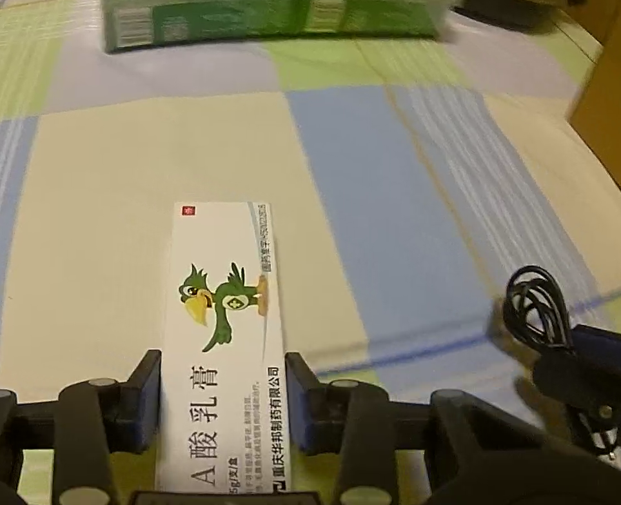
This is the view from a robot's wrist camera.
Prompt: Give an estimate of the distance between the spot at (x=452, y=18) and the white ointment box located at (x=222, y=345). Measure in cm. Roughly is fine. Don't use digits.
Response: Forty centimetres

Prompt: From the camera, how far is the white ointment box located at (x=222, y=345)? Measure in cm. Roughly is fine. Don't use digits.
Response: Fourteen centimetres

Prompt: the depth at the spot at (x=452, y=18)? Measure in cm. Roughly is fine. Don't use digits.
Response: Forty-one centimetres

Prompt: What's the z-distance of the spot at (x=558, y=405) from the camera? Measure in cm. Roughly is fine. Don't use digits.
Response: Nineteen centimetres

Prompt: Along the viewing direction, how far away is the spot at (x=35, y=87)? Measure in cm. Roughly is fine. Don't use digits.
Response: Twenty-five centimetres

Prompt: The spot at (x=516, y=496) is how far from the spot at (x=558, y=405)? Measure in cm. Roughly is fine. Don't use digits.
Response: Sixteen centimetres

Prompt: does the spot at (x=470, y=451) exceed 4 centimetres in distance from the camera
Write 1 for yes and 0 for no.
Response: 1

Prompt: From where this photo was taken, how far away is the spot at (x=516, y=496)? Measure in cm. Roughly is fine. Don't use digits.
Response: Six centimetres

